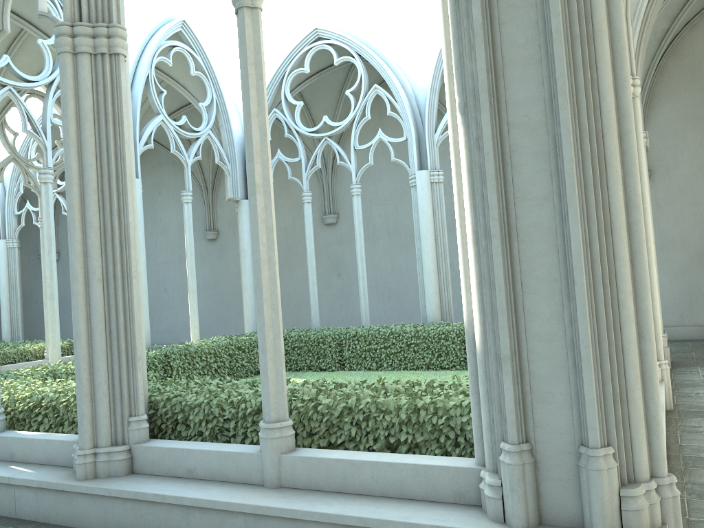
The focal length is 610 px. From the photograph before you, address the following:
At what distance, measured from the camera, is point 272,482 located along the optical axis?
4271mm

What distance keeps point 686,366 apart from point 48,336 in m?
10.6

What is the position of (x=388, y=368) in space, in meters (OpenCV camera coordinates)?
(0.71, 2.06, 12.00)

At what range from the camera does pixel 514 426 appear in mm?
3294

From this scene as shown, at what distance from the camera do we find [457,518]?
3.47 meters

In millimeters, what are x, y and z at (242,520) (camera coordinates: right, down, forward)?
(-729, 1708, 4056)

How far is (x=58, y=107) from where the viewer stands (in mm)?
15702

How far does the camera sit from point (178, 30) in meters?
13.0

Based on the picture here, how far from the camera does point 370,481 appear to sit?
396 centimetres

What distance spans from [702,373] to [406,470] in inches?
305

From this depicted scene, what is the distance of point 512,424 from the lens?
10.8 feet

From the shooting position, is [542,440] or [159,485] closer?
[542,440]

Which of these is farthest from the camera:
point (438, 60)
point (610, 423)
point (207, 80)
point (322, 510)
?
point (207, 80)

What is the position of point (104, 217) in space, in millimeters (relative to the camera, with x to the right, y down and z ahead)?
(-2042, -383, 5037)

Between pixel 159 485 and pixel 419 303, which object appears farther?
pixel 419 303

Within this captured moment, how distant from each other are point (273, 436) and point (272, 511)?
531mm

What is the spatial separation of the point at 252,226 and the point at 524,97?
6.81 feet

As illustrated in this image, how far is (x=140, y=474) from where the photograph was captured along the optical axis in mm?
4859

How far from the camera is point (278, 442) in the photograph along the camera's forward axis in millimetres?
4286

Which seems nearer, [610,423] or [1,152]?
[610,423]

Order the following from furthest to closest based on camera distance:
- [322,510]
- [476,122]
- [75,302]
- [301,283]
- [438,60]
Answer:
[301,283], [438,60], [75,302], [322,510], [476,122]

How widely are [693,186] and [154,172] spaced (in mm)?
16980

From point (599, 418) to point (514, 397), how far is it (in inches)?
17.0
